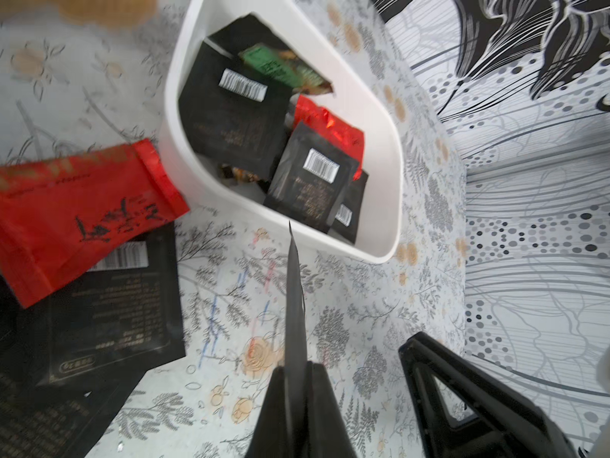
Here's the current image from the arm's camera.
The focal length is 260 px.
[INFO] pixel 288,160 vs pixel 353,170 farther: Pixel 353,170.
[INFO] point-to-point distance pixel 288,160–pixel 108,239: 5.1in.
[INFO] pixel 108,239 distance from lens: 5.2in.
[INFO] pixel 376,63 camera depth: 16.6in.
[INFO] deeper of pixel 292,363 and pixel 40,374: Pixel 40,374.
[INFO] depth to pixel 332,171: 9.3in.
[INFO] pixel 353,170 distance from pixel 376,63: 10.7in.
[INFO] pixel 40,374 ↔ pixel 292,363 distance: 5.0in.
